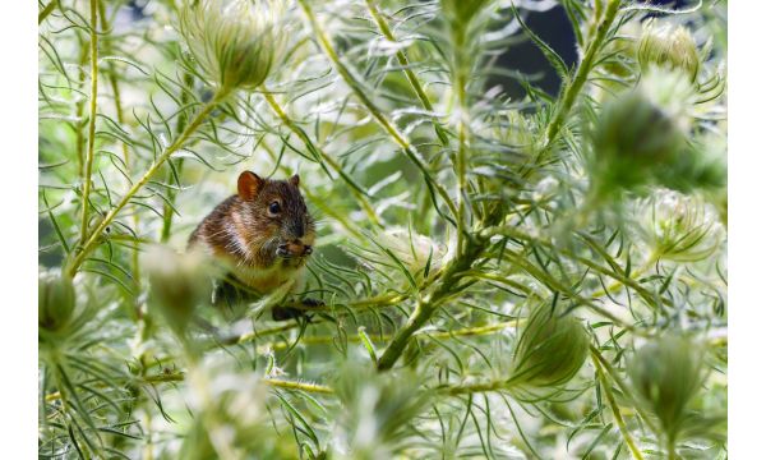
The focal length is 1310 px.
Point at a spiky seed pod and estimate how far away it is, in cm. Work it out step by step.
Pixel: (668, 378)
Edge pixels: (667, 336), (672, 441)
Span in the image = √((672 − 667)² + (441 − 336)²) = 105 px
Real span ≈ 4.2 cm
Depth = focal length × real span ÷ span in the image = 1310 × 4.2 ÷ 105 = 52.4 cm
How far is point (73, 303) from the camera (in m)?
0.544
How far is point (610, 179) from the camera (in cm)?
50.2
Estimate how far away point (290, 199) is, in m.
0.901
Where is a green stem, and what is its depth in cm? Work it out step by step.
Pixel: (460, 153)
Edge pixels: (460, 44), (460, 251)
Span in the image = 251 − 44 = 207 px
Real span ≈ 9.0 cm
Depth = focal length × real span ÷ span in the image = 1310 × 9.0 ÷ 207 = 57.0 cm
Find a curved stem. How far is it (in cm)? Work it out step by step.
Pixel: (143, 182)
Edge pixels: (67, 272), (221, 92)
Span in the image = √((221 − 67)² + (272 − 92)²) = 237 px
Real span ≈ 11.3 cm
Depth = focal length × real span ÷ span in the image = 1310 × 11.3 ÷ 237 = 62.5 cm
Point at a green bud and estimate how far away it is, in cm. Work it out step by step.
Pixel: (633, 145)
Edge pixels: (598, 194), (660, 106)
Span in the image = √((660 − 598)² + (194 − 106)²) = 108 px
Real span ≈ 4.1 cm
Depth = focal length × real span ÷ span in the image = 1310 × 4.1 ÷ 108 = 49.7 cm
